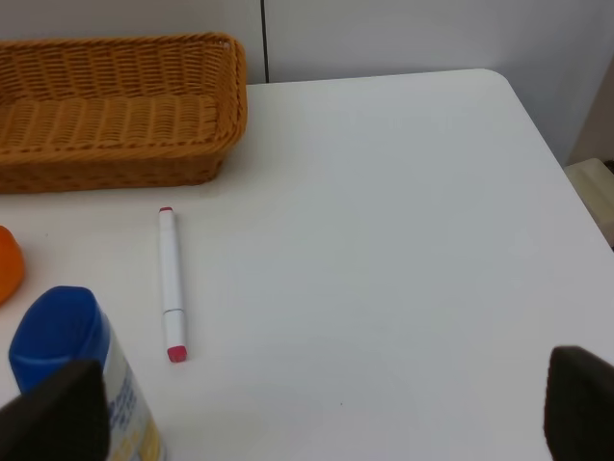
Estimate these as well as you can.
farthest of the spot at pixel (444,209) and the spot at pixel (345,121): The spot at pixel (345,121)
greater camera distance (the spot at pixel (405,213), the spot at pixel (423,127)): The spot at pixel (423,127)
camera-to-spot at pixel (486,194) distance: 536 millimeters
